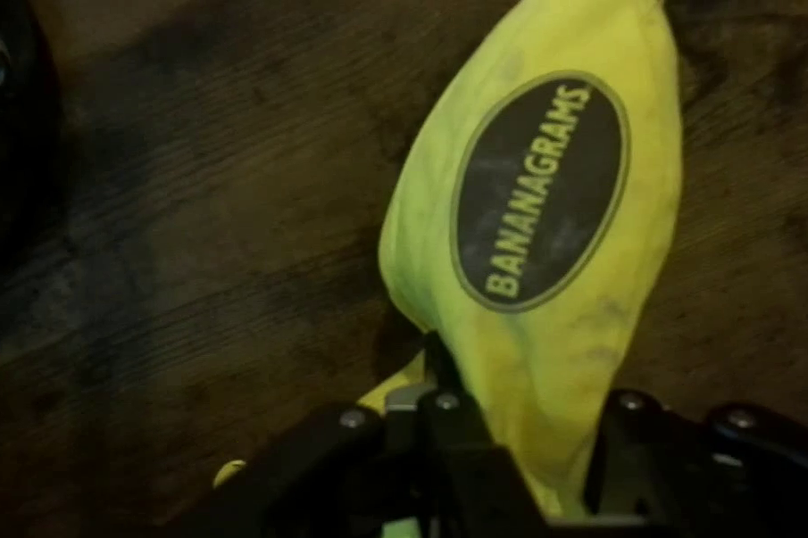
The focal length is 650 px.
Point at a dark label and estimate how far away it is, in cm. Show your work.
Pixel: (545, 159)
Opposite edges: (492, 308), (581, 74)
Size in pixels = √((581 − 492)² + (308 − 74)²) = 250 px
Actual size ≈ 5.0 cm
Depth = focal length × actual size / size in pixels = 650 × 5.0 / 250 = 13.0 cm
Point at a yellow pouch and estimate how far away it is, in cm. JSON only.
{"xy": [529, 219], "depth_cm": 13.3}
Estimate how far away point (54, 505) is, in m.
0.260
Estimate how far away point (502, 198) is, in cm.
13.6
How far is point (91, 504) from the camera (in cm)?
26.2
